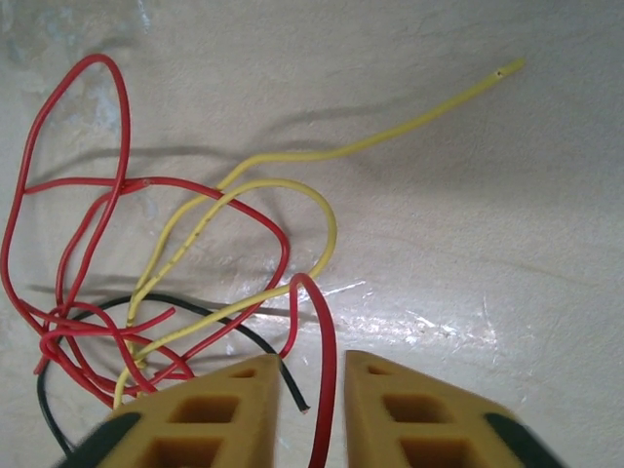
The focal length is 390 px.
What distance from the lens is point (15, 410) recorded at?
0.242m

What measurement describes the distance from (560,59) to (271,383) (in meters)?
0.127

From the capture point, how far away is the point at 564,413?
0.484 ft

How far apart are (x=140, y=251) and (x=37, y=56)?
0.098 m

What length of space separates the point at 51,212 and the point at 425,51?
18.7 centimetres

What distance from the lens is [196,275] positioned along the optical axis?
0.581ft

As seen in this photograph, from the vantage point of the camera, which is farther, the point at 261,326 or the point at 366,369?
the point at 261,326

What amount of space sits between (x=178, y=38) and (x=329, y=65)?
6.2 centimetres

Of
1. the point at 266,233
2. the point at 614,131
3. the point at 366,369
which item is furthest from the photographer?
the point at 266,233

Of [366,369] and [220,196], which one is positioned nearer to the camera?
[366,369]

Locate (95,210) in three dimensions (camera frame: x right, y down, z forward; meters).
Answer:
(-0.103, -0.010, 0.183)

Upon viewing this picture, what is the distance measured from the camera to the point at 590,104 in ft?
0.393

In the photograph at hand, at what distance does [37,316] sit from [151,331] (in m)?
0.063

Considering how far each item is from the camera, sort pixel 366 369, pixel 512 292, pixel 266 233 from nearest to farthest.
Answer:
pixel 366 369 < pixel 512 292 < pixel 266 233

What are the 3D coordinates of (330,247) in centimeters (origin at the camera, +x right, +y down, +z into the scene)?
(0.8, 0.6, 15.5)

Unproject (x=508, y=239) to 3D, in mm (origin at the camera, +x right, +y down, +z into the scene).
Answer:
(71, 3, 137)

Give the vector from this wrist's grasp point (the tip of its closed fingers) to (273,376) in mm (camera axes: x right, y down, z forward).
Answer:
(-8, -4, -15)

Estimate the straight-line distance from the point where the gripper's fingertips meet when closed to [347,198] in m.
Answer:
0.073

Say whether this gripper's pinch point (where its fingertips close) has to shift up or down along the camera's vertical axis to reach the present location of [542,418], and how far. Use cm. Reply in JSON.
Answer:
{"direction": "down", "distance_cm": 4.0}

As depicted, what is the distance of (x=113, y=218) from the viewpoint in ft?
0.597

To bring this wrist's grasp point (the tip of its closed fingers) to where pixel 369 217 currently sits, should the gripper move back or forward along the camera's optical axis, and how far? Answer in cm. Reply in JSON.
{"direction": "forward", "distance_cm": 5.5}

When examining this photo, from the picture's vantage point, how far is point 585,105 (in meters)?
0.120

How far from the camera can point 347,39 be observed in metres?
0.134

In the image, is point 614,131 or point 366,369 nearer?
point 366,369

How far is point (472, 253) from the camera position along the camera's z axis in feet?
0.464

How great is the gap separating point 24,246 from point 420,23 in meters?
0.217

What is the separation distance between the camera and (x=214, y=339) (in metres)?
0.180
